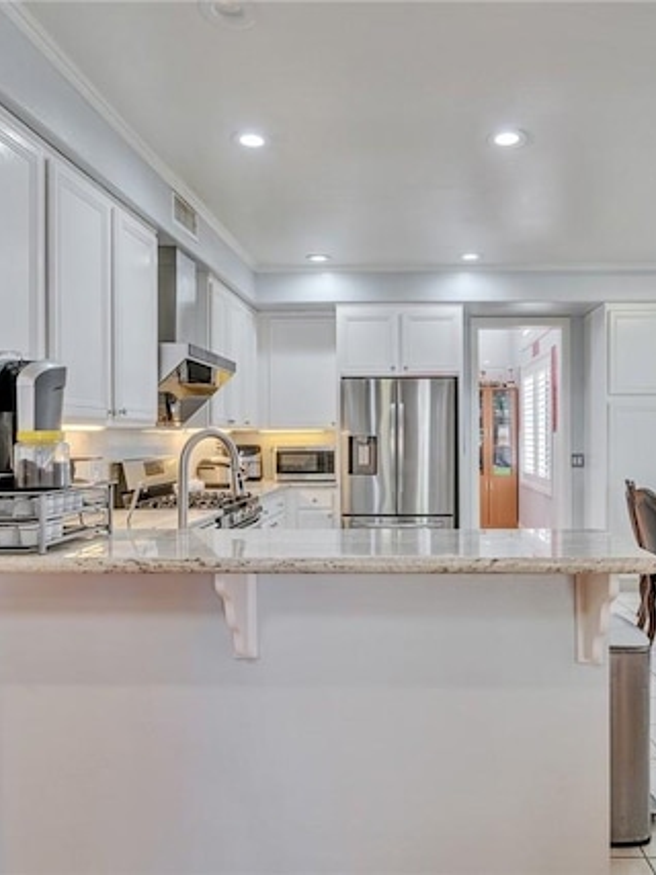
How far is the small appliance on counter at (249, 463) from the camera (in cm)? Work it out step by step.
Endpoints: (249, 444), (252, 481)
Actual size ≈ 30.2 cm
Size in the image = √((252 - 249)² + (481 - 444)²) = 37 px
Focal length ≈ 650 px
Distance = focal length · actual size / size in the image = 650 · 30.2 / 37 = 530.5 cm
